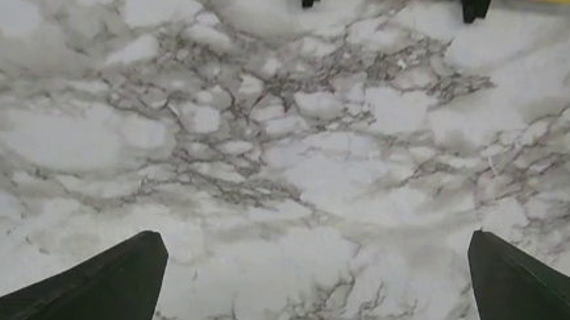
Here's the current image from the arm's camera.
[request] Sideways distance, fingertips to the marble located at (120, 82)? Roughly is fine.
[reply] Left by 6 inches.
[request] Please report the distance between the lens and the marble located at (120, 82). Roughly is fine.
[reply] 15 inches.
